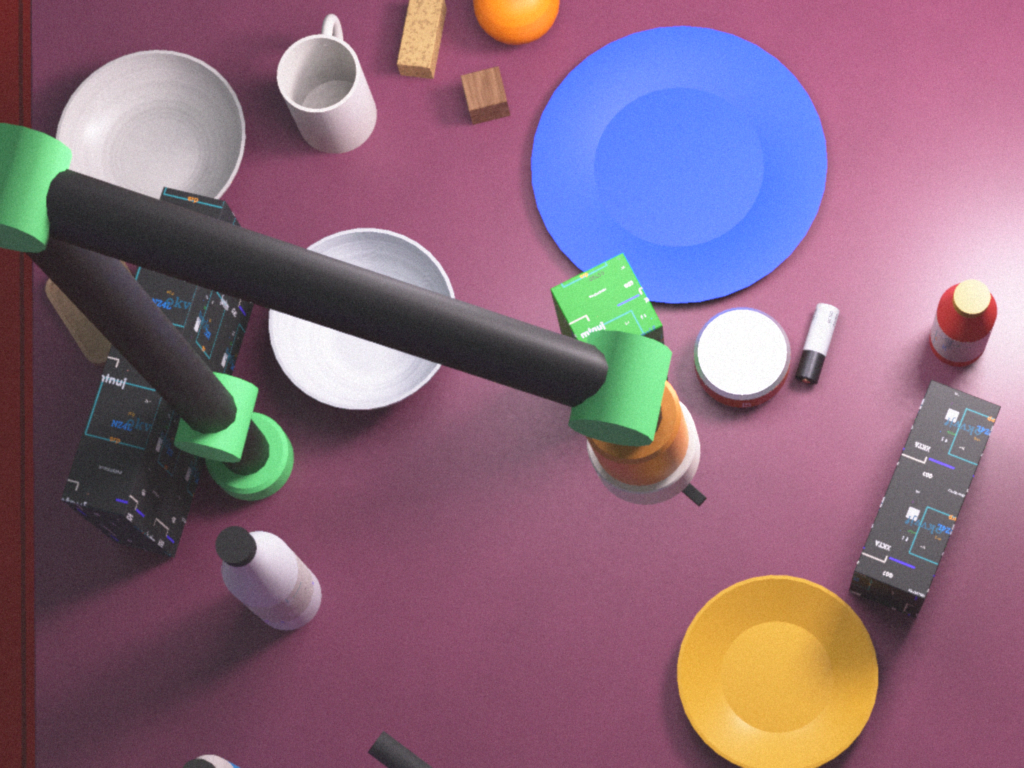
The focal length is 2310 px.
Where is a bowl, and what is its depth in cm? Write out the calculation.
Pixel: (156, 125)
Endpoints: (74, 94), (243, 150)
Span in pixels = √((243 − 74)² + (150 − 94)²) = 178 px
True span ≈ 16.9 cm
Depth = focal length × true span ÷ span in pixels = 2310 × 16.9 ÷ 178 = 219.3 cm
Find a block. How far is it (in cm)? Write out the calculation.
Pixel: (485, 95)
Endpoints: (479, 71), (491, 119)
Span in pixels = √((491 − 479)² + (119 − 71)²) = 49 px
True span ≈ 4.6 cm
Depth = focal length × true span ÷ span in pixels = 2310 × 4.6 ÷ 49 = 216.9 cm
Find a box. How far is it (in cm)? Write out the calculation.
Pixel: (924, 499)
Endpoints: (881, 604), (966, 393)
Span in pixels = √((966 − 881)² + (604 − 393)²) = 227 px
True span ≈ 19.3 cm
Depth = focal length × true span ÷ span in pixels = 2310 × 19.3 ÷ 227 = 196.4 cm
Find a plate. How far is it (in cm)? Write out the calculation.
Pixel: (777, 673)
Endpoints: (678, 671), (877, 671)
Span in pixels = 877 − 678 = 199 px
True span ≈ 16.8 cm
Depth = focal length × true span ÷ span in pixels = 2310 × 16.8 ÷ 199 = 195.0 cm
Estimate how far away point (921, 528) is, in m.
1.91
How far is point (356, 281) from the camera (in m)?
1.45
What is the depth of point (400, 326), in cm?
145.7
